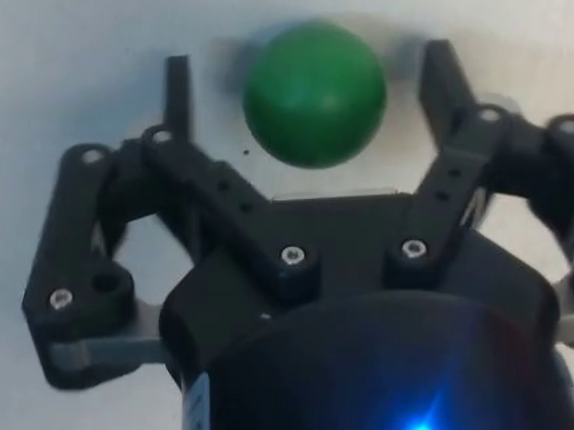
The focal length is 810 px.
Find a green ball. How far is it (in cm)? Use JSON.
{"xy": [314, 94], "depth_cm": 23.0}
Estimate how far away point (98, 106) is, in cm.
28.8
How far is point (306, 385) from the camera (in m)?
0.110
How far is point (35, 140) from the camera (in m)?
0.303
